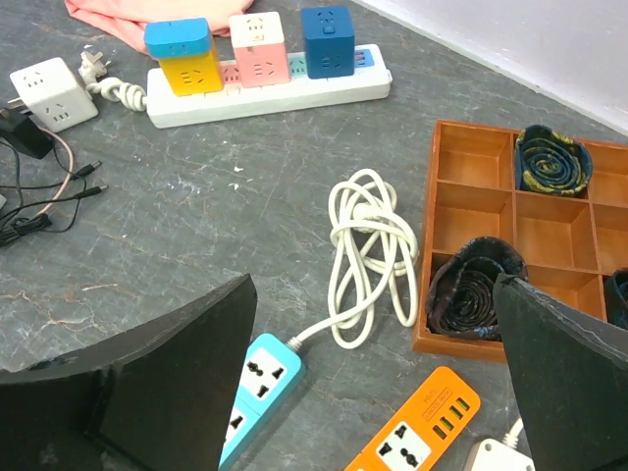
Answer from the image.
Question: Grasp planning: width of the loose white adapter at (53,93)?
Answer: 6.0 cm.

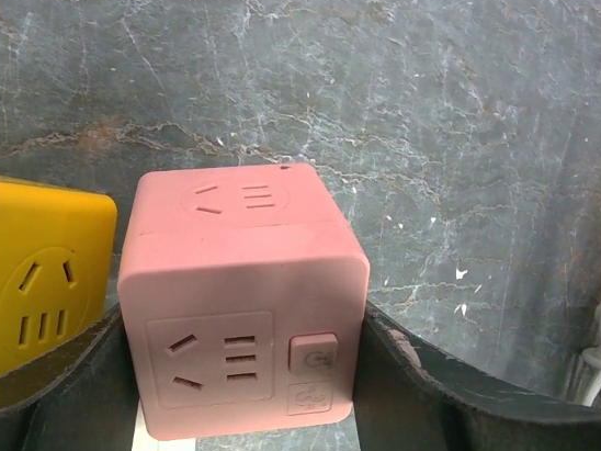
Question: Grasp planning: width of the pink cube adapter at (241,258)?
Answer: 5.8 cm.

